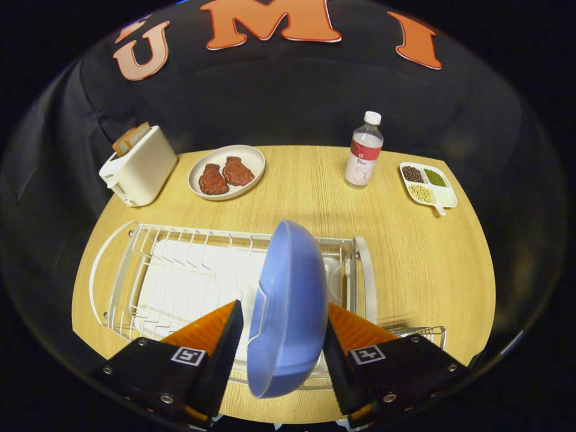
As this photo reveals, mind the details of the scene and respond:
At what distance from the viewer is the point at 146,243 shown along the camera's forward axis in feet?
1.114

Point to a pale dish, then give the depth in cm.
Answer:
[254,156], 46.7 cm

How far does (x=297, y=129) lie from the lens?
53.2 cm

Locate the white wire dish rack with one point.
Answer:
(176,269)

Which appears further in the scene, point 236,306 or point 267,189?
point 267,189

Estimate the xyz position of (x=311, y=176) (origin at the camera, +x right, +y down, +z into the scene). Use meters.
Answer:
(0.053, -0.102, 0.436)

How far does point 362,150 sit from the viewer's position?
321 millimetres

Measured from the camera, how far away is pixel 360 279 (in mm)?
287

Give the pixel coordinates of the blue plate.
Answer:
[288, 306]

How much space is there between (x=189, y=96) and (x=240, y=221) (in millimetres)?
491

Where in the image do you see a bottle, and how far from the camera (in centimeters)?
[365,151], 32.0 centimeters

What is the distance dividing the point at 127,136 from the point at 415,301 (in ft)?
2.405

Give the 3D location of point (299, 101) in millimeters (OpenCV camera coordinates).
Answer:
(37, -360, 450)

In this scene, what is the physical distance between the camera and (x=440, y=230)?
32.4 cm

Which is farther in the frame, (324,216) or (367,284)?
(324,216)

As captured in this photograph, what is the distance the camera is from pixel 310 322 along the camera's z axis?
0.081 metres

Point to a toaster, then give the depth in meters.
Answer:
(140, 167), 0.353 meters

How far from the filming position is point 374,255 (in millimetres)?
312

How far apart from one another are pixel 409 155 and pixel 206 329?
63.5 cm

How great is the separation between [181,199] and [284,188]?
9.73 inches

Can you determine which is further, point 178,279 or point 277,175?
point 277,175

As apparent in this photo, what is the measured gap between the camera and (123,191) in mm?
353
